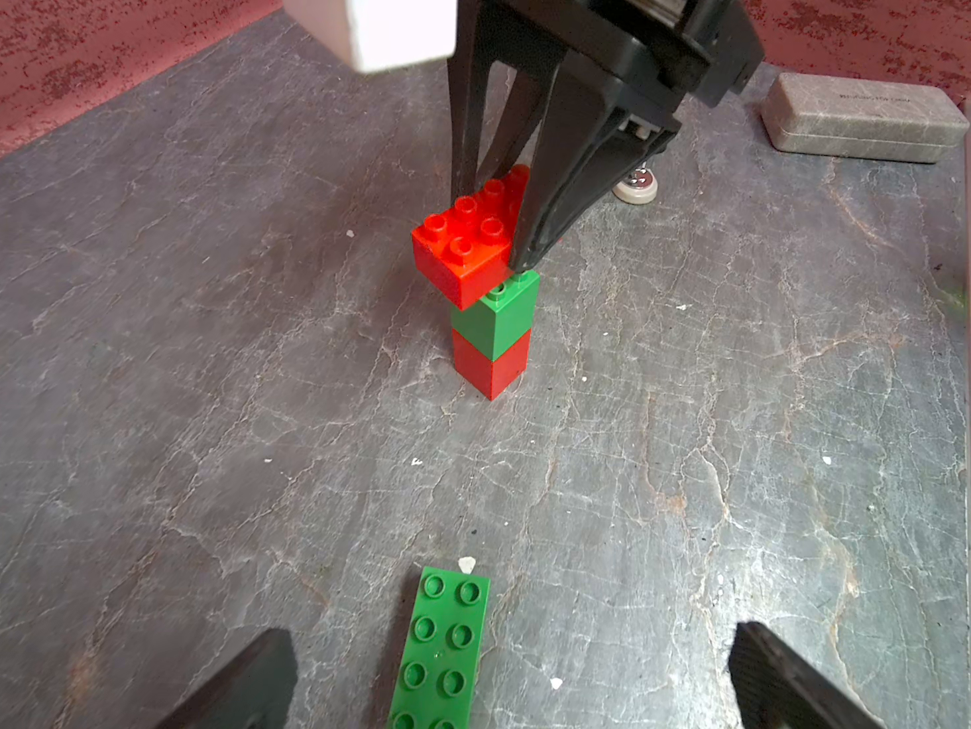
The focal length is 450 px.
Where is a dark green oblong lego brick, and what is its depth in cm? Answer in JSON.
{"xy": [493, 324], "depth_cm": 21.4}
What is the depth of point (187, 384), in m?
0.263
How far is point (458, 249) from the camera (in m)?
0.177
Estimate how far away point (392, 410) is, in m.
0.263
